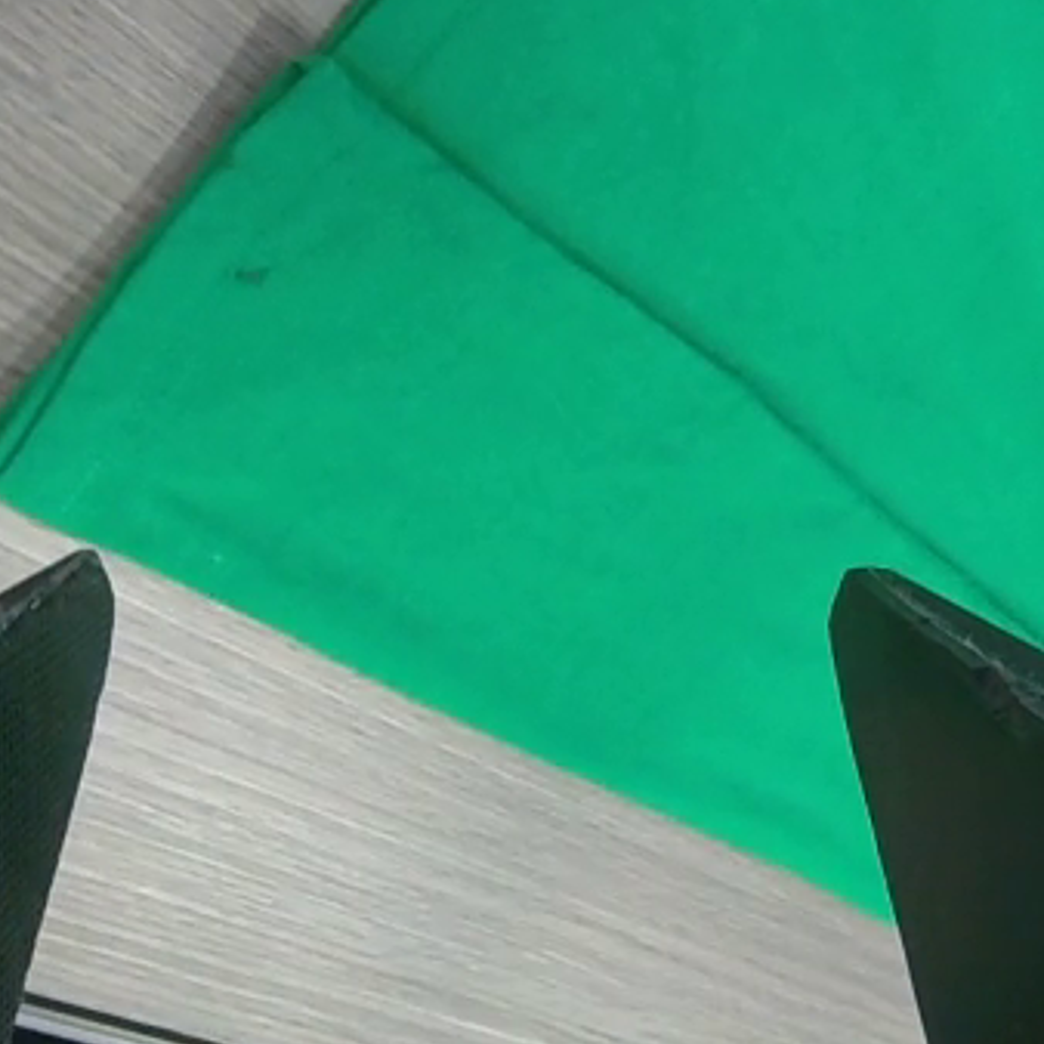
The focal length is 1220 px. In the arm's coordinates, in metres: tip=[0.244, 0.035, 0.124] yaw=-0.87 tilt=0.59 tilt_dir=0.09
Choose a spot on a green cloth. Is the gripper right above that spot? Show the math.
Green cloth: at (909, 125)
Spot straight below the gripper: (287, 316)
Offset right in the image ≈ 0.148 m
Offset up in the image ≈ 0.031 m
Image right, in the arm's axes = (cos(yaw), sin(yaw)) = (cos(-0.87), sin(-0.87)) = (0.645, -0.764)
Image up, in the arm's axes = (-sin(yaw), cos(yaw)) = (0.764, 0.645)
Move = offset right × image right + offset up × image up = 0.148 × (0.645, -0.764) + 0.031 × (0.764, 0.645) = (0.119, -0.093) m
Target = tip + move = (0.244, 0.035) + (0.119, -0.093) = (0.363, -0.058) m
Length of the move = √(0.119² + (-0.093)²) = 0.151 m
Lined up (within 0.02 m)? 0.151 ≥ 0.02, so no
